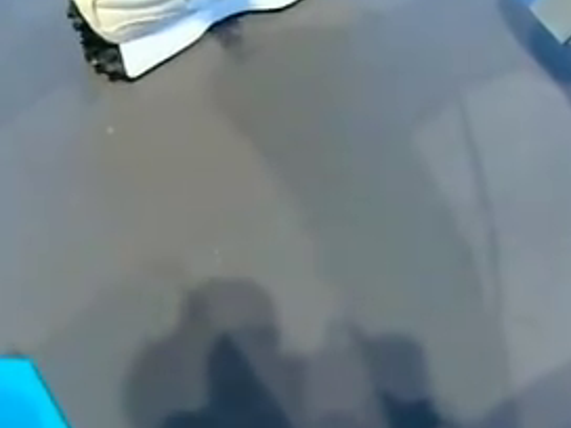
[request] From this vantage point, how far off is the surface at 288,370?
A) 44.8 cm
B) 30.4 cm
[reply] B
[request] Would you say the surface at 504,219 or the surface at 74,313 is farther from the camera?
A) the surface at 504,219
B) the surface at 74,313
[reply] A
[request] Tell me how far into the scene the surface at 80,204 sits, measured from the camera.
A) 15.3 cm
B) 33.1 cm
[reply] B
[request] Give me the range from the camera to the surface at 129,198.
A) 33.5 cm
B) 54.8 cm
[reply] A
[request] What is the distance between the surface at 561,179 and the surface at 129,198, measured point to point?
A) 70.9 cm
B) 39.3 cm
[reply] B
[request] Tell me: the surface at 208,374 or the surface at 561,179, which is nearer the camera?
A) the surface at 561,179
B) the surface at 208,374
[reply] B
